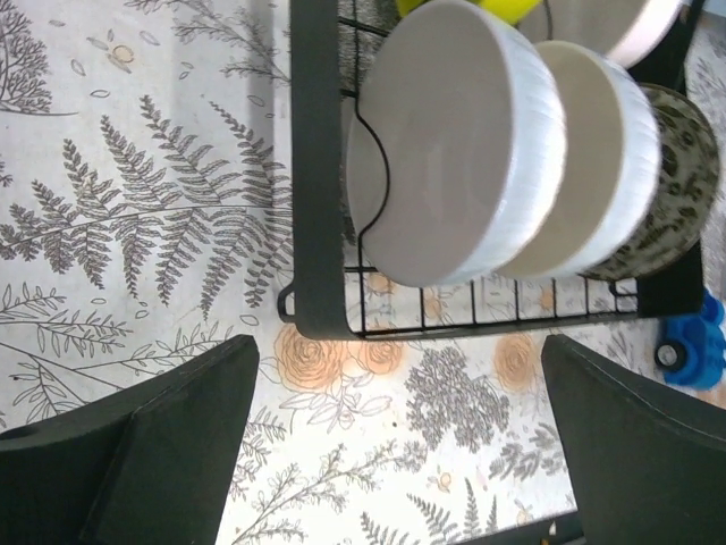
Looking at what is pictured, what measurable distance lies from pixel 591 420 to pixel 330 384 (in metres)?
0.167

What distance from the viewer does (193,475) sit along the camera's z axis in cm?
10.7

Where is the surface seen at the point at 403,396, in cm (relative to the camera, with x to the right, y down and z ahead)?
(2.3, 7.1, 27.7)

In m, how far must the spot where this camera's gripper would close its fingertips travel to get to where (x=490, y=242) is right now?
0.053

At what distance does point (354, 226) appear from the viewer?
10.11 inches

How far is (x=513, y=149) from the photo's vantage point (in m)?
0.161

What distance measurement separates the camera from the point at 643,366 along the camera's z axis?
1.288 feet

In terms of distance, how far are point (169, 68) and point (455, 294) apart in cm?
19.4

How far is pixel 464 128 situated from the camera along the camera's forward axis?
0.185 meters

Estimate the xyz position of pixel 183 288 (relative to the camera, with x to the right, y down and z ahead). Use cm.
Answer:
(-8.0, 0.7, 22.7)

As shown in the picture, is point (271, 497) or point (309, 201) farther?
point (271, 497)

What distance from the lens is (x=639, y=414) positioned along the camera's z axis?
8.4cm

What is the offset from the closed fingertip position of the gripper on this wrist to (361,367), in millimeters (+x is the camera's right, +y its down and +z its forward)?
(-13, 31, 117)

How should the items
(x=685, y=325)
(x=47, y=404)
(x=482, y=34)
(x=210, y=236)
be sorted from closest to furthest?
(x=482, y=34) → (x=47, y=404) → (x=210, y=236) → (x=685, y=325)

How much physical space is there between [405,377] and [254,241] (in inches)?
4.46

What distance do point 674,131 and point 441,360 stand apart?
177mm

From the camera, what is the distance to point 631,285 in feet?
1.282

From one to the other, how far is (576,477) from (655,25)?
26.5 cm

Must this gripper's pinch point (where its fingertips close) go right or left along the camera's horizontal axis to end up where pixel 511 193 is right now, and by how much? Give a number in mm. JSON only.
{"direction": "right", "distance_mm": 39}

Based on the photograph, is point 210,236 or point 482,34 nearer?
point 482,34

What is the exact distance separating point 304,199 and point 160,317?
0.273 feet

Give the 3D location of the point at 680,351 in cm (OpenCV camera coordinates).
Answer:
(26.6, 6.6, 38.3)

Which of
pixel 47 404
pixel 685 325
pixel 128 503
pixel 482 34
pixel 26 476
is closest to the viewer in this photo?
pixel 26 476

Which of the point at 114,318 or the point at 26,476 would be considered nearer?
the point at 26,476

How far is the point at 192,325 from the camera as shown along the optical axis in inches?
8.97

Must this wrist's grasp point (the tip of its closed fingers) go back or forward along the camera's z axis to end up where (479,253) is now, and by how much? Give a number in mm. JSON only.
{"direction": "forward", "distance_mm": 29}

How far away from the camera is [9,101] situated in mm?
204
